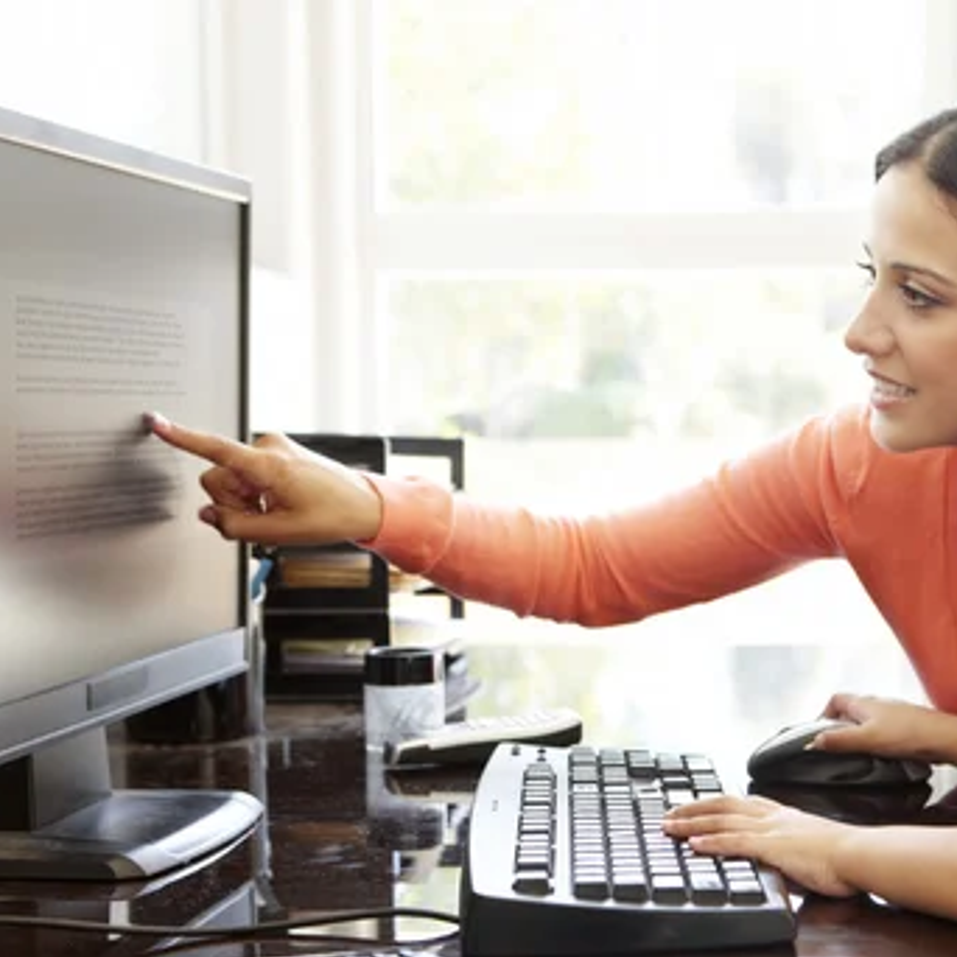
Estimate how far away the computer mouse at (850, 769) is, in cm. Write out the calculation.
Opposite edges: (746, 762), (930, 766)
Physical size: about 13.8 cm
Size in the image = sqrt((930 - 746)^2 + (766 - 762)^2) = 184 px
Focal length: about 1940 px
Distance = focal length * physical size / size in the image = 1940 * 13.8 / 184 = 145.5 cm
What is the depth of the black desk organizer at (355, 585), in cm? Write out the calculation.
Opposite edges: (384, 436), (305, 700)
Physical size: about 27.7 cm
Size in the image = sqrt((384 - 305)^2 + (700 - 436)^2) = 276 px
Distance = focal length * physical size / size in the image = 1940 * 27.7 / 276 = 194.7 cm
